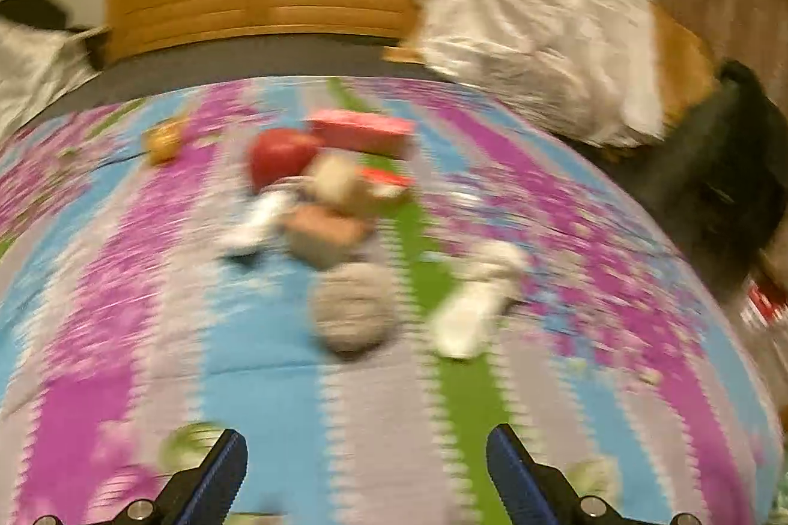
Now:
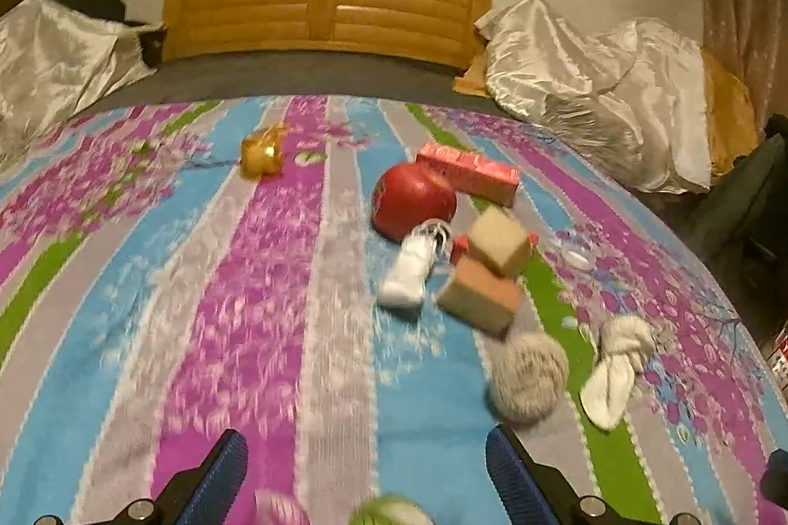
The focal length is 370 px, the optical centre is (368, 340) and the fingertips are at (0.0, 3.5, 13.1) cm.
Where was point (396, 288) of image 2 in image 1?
[230, 239]
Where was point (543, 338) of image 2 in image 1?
[365, 267]
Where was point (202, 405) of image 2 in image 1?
[73, 357]
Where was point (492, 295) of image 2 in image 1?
[320, 232]
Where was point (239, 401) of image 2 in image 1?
[101, 350]
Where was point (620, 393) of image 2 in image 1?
[481, 322]
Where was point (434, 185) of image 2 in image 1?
[297, 144]
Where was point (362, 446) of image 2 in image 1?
[185, 380]
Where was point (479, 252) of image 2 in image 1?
[320, 196]
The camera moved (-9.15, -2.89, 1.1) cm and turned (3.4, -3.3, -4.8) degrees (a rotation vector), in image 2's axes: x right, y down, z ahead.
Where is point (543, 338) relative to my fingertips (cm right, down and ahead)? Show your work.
Same point in image 1: (365, 267)
Lens distortion: too large to triangulate
Estimated depth ≈ 20.1 cm
Right of the camera ≈ 10.3 cm
Down from the camera ≈ -0.1 cm
From the fingertips = (right, down, depth) − fingertips = (10.3, -0.1, 20.1) − (0.0, 3.5, 13.1) = (10.3, -3.6, 7.0) cm
Would the fingertips close on that exact spot? no
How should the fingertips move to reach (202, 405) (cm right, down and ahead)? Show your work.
Same point in image 1: (73, 357)
Lens distortion: too large to triangulate
Estimated depth ≈ 18.3 cm
Right of the camera ≈ -9.0 cm
Down from the camera ≈ 3.5 cm
From the fingertips = (right, down, depth) − fingertips = (-9.0, 3.5, 18.3) − (0.0, 3.5, 13.1) = (-9.0, 0.0, 5.2) cm
Would the fingertips close on that exact spot? no
